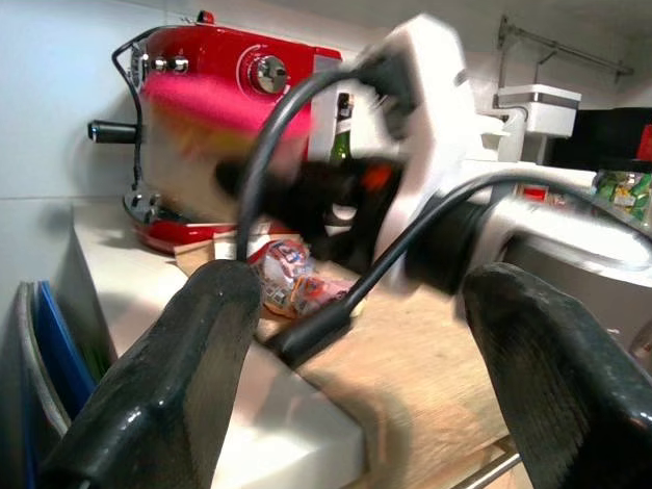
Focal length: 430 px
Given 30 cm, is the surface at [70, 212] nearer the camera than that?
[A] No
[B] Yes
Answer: [A]
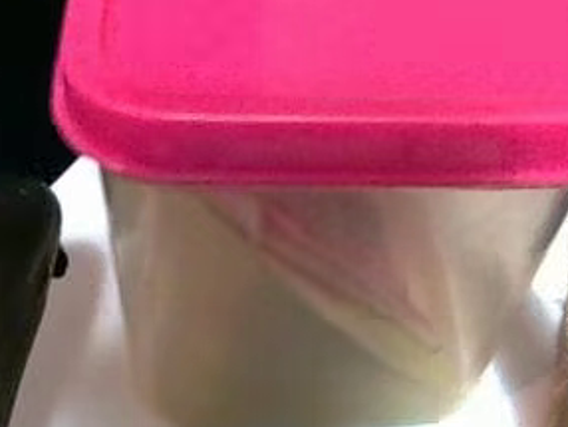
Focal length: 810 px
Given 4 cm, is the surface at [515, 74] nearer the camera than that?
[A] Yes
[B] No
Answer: [B]
